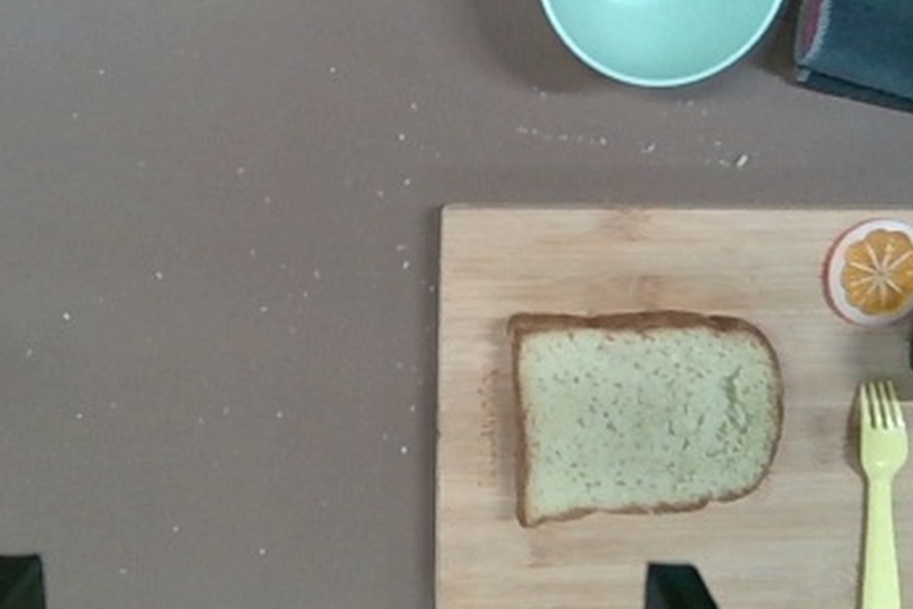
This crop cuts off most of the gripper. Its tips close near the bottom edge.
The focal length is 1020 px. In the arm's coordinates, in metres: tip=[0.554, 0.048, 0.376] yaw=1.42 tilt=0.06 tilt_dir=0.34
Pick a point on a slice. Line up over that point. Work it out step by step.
Slice: pixel (651, 410)
Where the gripper would land: (371, 207)
Gap right in the picture: about 0.145 m
Gap up in the picture: about -0.106 m
Picture right, in the arm's axes = (cos(yaw), sin(yaw)) = (cos(1.42), sin(1.42)) = (0.150, 0.989)
Picture up, in the arm's axes = (-sin(yaw), cos(yaw)) = (-0.989, 0.150)
Move = gap right * picture right + gap up * picture up = 0.145 * (0.150, 0.989) + (-0.106) * (-0.989, 0.150) = (0.127, 0.128) m
Goal = tip + move = (0.554, 0.048) + (0.127, 0.128) = (0.681, 0.176) m
Distance to move = sqrt(0.127^2 + 0.128^2) = 0.180 m
Lined up before moving (within 0.02 m)? 0.180 >= 0.02, so no
